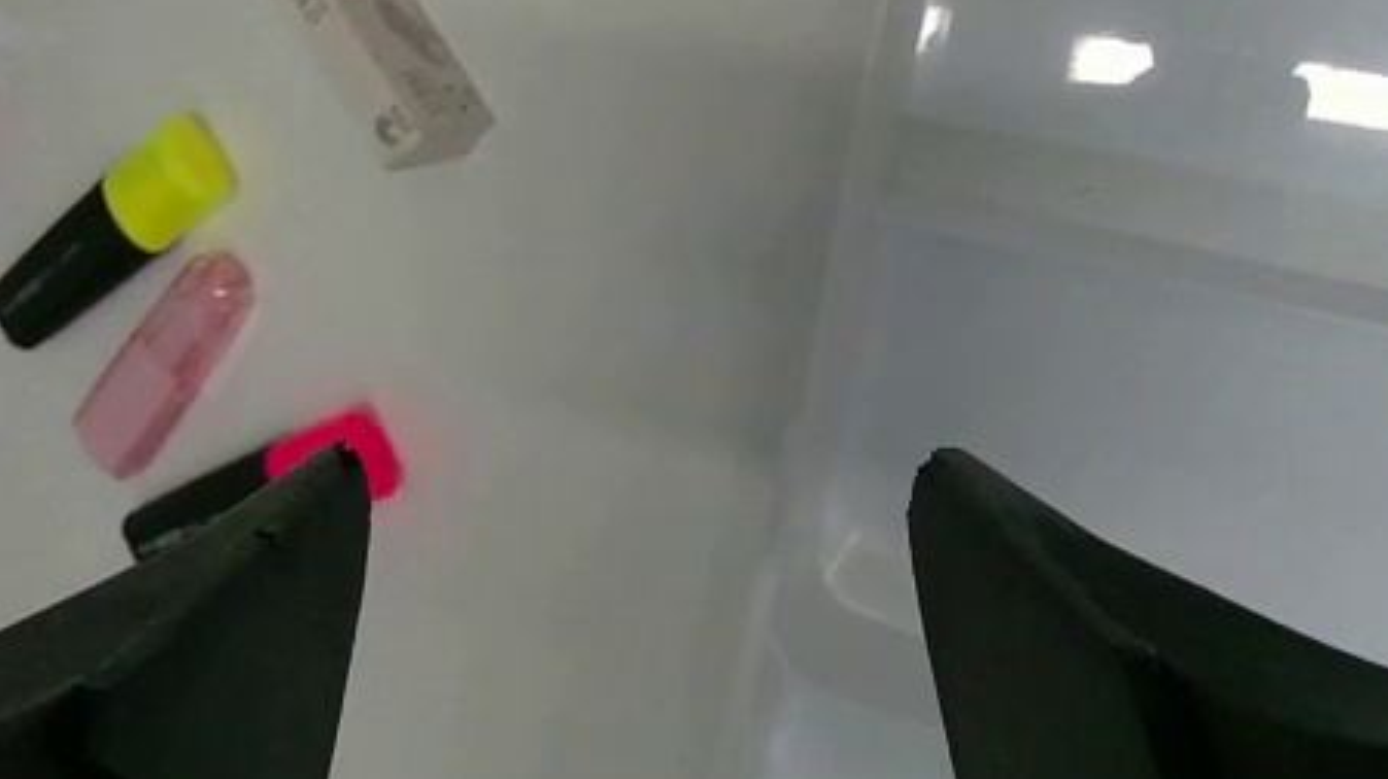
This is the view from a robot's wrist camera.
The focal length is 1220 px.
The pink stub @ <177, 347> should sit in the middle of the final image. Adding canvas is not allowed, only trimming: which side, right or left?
Right
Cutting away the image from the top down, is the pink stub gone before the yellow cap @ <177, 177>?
No
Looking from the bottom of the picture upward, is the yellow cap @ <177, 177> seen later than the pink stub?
Yes
